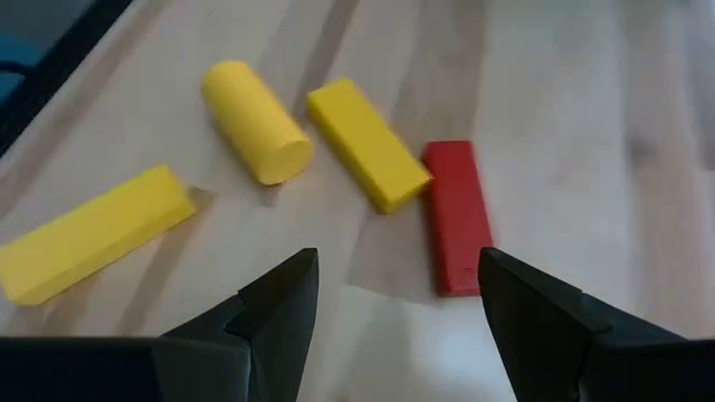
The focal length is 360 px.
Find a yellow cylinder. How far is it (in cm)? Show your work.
Position in the image: (257, 121)
Edges: (211, 69), (296, 176)
Apparent size = √((296 − 211)² + (176 − 69)²) = 137 px
Real size ≈ 6.6 cm
Depth = focal length × real size ÷ apparent size = 360 × 6.6 ÷ 137 = 17.3 cm
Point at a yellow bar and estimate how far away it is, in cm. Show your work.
Position in the image: (366, 142)
Edges: (342, 160), (388, 126)
Apparent size = √((388 − 342)² + (160 − 126)²) = 57 px
Real size ≈ 3.0 cm
Depth = focal length × real size ÷ apparent size = 360 × 3.0 ÷ 57 = 18.9 cm
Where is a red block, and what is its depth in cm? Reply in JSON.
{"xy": [457, 218], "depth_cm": 16.6}
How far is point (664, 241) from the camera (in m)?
0.18
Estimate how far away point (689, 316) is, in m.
0.17
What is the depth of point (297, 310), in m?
0.08
